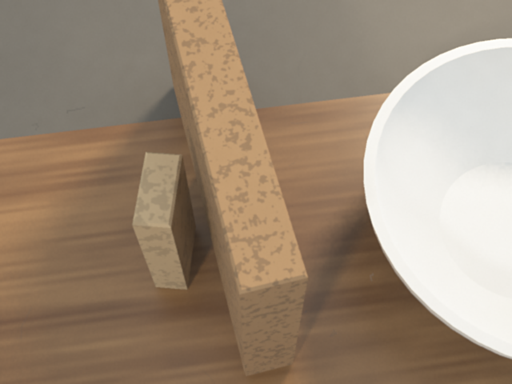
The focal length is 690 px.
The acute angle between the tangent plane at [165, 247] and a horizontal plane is 90 degrees.
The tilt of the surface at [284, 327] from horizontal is 90 degrees.
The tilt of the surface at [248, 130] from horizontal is 0 degrees.
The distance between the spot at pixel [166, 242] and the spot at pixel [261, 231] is 6 centimeters.
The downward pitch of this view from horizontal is 62 degrees.
